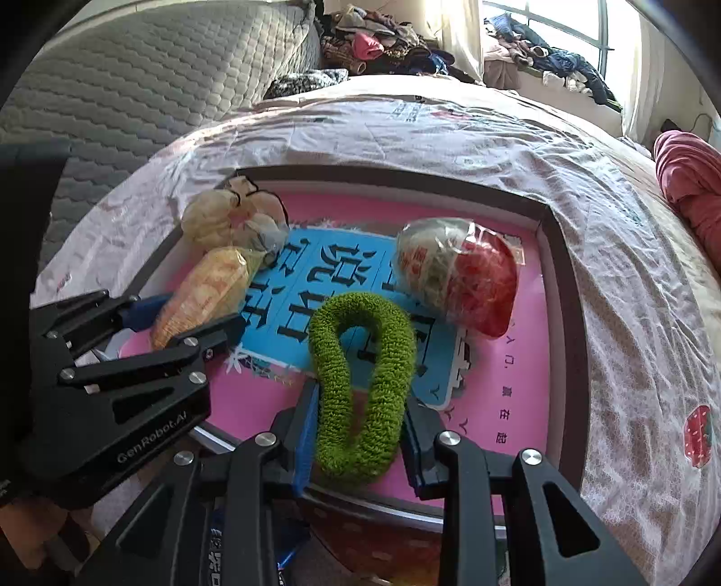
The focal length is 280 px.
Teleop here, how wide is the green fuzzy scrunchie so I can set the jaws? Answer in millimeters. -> 35 millimeters
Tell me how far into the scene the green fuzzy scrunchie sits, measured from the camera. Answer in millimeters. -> 86 millimeters
